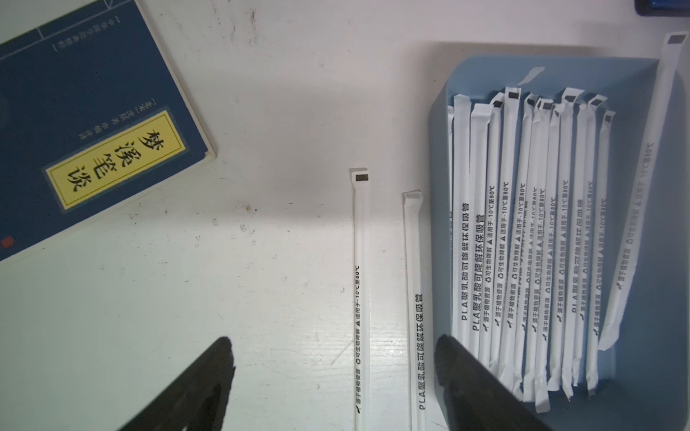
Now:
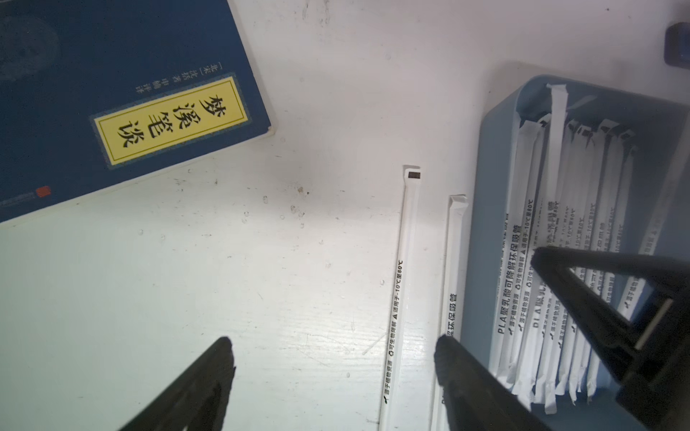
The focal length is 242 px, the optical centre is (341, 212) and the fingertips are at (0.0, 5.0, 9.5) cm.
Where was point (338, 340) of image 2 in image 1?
[304, 352]
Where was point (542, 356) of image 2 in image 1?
[526, 351]
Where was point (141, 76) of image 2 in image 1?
[83, 124]
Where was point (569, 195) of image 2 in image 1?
[535, 175]
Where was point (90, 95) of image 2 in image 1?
[39, 149]
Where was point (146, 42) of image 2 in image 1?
[84, 92]
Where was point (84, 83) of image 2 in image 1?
[33, 139]
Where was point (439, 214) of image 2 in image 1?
[394, 214]
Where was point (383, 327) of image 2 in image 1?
[348, 335]
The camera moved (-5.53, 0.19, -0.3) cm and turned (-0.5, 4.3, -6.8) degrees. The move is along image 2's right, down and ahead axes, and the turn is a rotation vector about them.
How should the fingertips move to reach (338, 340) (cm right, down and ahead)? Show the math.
In image 1: (304, 352)
Lens distortion: small
Without the rotation = (304, 352) rotated by (0.5, -4.3, 6.8) degrees = (269, 345)
Disparity in x = 269 - 338 = -69 px
Pixels from centre = 269 - 341 = -72 px
Depth = (focal length × move right - pixels from centre × move ahead) / disparity = (242 × (-5.53) - (-72) × (-0.3)) / (-69) = (-1338.26 - 21.6) / (-69) = -1359.86 / (-69) = 19.7 cm
Right of the camera ≈ -0.2 cm
Down from the camera ≈ 9.8 cm
From the fingertips = (right, down, depth) - fingertips = (-0.2, 9.8, 19.7) - (0.0, 5.0, 9.5) = (-0.2, 4.8, 10.2) cm
If I closed now, would that point be between the fingertips? no
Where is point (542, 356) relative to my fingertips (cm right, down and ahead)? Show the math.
In image 1: (526, 351)
Lens distortion: small
Without the rotation = (526, 351) rotated by (0.5, -4.3, 6.8) degrees = (482, 360)
Disparity in x = 482 - 542 = -60 px
Pixels from centre = 482 - 341 = 141 px
Depth = (focal length × move right - pixels from centre × move ahead) / disparity = (242 × (-5.53) - 141 × (-0.3)) / (-60) = (-1338.26 - (-42.3)) / (-60) = -1295.96 / (-60) = 21.6 cm
Right of the camera ≈ 18.0 cm
Down from the camera ≈ 12.0 cm
From the fingertips = (right, down, depth) - fingertips = (18.0, 12.0, 21.6) - (0.0, 5.0, 9.5) = (18.0, 7.0, 12.1) cm
If I closed now, would that point be between the fingertips? no
